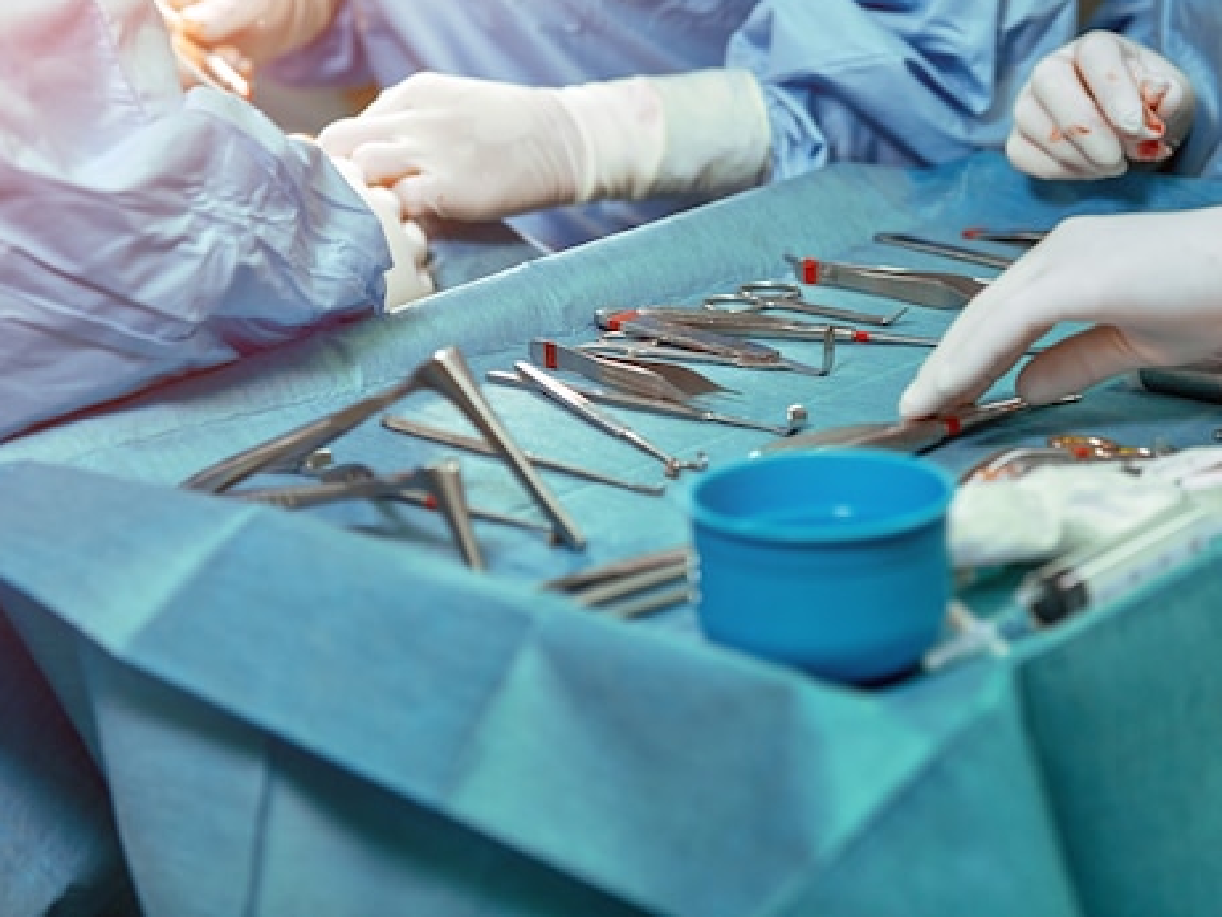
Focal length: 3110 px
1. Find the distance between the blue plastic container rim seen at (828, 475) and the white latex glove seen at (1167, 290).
0.29 m
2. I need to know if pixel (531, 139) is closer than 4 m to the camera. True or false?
true
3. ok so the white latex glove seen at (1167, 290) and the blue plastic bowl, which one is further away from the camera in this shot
the white latex glove
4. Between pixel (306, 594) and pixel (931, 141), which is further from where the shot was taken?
pixel (931, 141)
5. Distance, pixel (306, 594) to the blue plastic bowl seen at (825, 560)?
0.23 m
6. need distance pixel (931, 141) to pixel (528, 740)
0.93 m
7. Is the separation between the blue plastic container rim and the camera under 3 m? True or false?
true
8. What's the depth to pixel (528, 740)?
1.18 m
